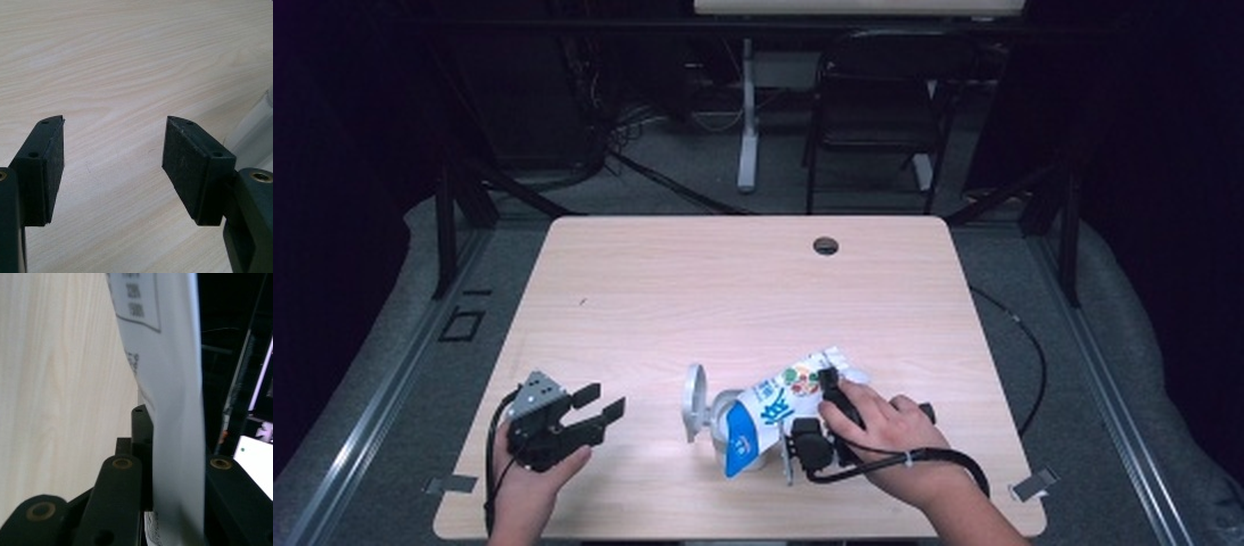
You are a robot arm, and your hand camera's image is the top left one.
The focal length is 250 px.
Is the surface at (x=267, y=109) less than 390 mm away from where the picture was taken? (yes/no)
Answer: yes
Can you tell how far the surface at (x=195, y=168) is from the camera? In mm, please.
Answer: 89 mm
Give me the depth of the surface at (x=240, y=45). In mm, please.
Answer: 399 mm
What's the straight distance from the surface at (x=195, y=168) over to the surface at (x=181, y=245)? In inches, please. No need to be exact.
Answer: 4 in
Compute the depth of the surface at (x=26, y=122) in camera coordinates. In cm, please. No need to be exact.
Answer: 21 cm
